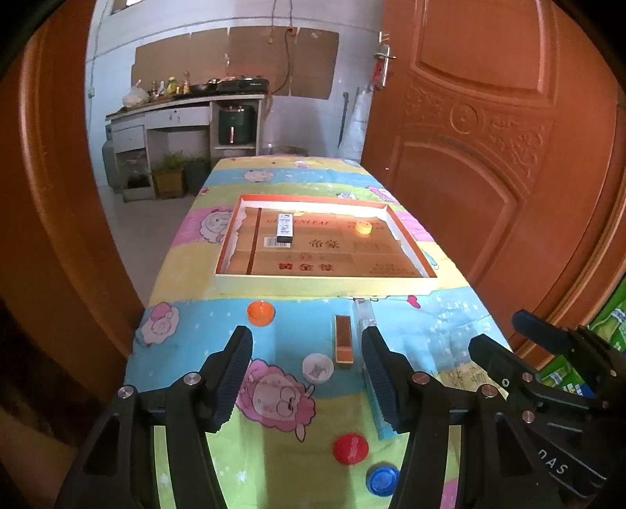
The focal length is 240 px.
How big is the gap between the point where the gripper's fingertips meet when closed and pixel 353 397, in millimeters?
129

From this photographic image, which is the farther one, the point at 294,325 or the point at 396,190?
the point at 396,190

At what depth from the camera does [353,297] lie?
12.29 inches

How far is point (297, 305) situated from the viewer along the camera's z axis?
292 millimetres

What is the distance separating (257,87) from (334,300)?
4.856ft

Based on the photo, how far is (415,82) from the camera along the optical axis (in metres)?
0.556

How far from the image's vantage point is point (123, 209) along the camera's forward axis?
146.2 centimetres

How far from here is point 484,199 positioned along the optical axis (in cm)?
50.4

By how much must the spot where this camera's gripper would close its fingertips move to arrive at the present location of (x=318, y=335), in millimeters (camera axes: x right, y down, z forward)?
(11, 41, 132)

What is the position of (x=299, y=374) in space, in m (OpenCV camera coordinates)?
(-0.010, 0.106, 0.225)

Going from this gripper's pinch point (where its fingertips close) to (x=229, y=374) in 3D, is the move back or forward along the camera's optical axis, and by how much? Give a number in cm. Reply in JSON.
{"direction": "back", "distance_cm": 4.8}

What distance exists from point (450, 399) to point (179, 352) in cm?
24.7

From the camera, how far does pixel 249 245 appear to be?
0.369m

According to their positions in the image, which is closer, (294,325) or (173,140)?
(294,325)

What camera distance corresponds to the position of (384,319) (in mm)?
288

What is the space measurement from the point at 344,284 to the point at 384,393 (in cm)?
21.9

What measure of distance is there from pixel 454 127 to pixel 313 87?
61.95 inches

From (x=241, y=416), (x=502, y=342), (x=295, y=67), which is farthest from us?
(x=295, y=67)

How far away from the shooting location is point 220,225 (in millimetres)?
410

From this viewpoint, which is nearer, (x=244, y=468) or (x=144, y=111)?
(x=244, y=468)

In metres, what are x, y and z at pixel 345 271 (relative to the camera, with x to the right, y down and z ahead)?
(0.050, 0.004, 0.334)

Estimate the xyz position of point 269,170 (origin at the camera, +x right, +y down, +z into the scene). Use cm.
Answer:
(-11.4, -28.0, 65.3)

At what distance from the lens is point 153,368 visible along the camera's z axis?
198 mm

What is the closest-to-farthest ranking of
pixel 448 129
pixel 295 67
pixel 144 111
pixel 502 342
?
pixel 502 342 → pixel 448 129 → pixel 144 111 → pixel 295 67

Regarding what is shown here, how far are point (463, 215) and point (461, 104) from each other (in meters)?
0.332

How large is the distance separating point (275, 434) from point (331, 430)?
5.1cm

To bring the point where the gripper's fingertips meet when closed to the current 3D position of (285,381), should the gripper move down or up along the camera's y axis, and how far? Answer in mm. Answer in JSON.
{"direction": "down", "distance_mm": 76}
